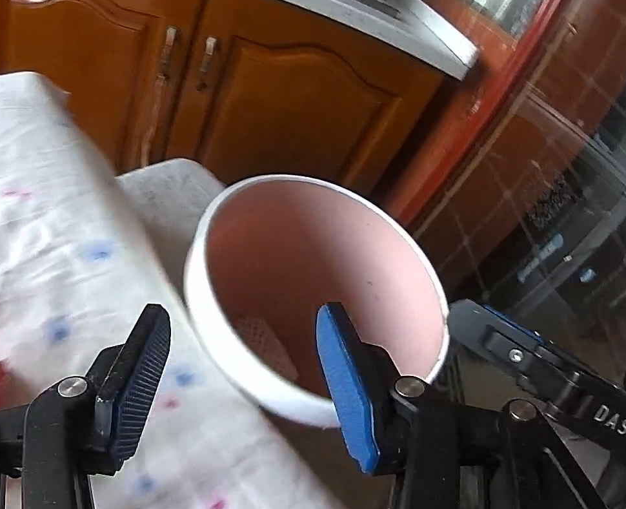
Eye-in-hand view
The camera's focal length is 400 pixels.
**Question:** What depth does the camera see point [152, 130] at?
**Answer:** 70.1 cm

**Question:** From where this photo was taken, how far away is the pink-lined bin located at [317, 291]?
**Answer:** 41.6 cm

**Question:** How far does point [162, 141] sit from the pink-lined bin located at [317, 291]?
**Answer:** 50.9 cm

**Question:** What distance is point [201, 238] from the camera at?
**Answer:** 24.3 cm

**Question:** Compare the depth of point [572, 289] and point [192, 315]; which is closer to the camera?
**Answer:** Point [192, 315]

